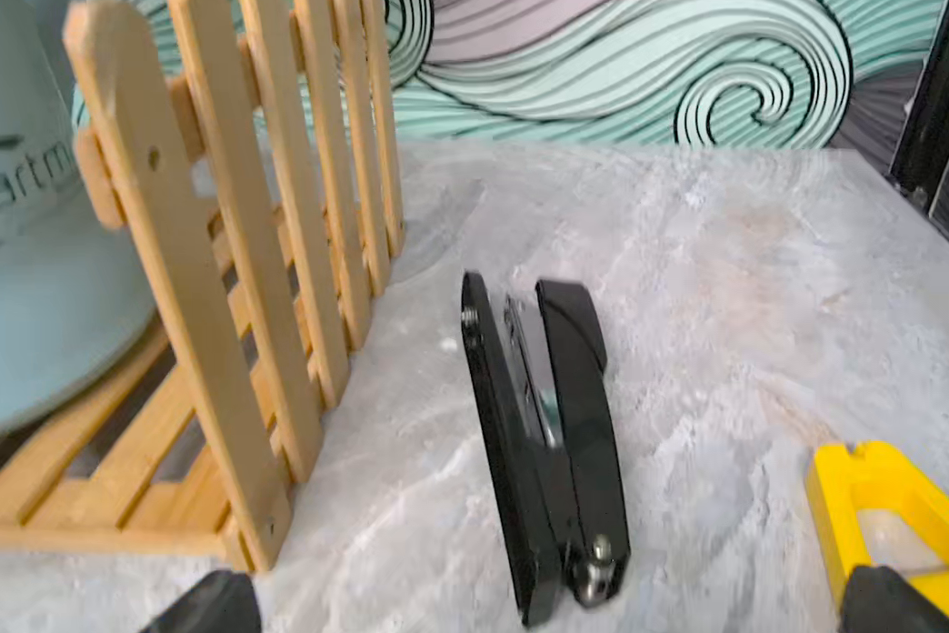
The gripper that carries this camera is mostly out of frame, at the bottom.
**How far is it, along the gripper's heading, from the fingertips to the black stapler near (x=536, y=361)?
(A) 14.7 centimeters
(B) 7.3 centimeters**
(A) 14.7 centimeters

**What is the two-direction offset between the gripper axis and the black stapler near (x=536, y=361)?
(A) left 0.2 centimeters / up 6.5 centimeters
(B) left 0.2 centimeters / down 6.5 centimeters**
(B) left 0.2 centimeters / down 6.5 centimeters

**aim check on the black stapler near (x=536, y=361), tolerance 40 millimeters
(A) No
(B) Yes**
(A) No

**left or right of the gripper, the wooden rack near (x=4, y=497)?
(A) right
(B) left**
(B) left

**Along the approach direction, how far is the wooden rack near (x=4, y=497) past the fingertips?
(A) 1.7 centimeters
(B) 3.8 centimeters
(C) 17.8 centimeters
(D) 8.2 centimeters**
(D) 8.2 centimeters

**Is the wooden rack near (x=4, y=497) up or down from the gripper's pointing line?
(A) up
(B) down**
(B) down

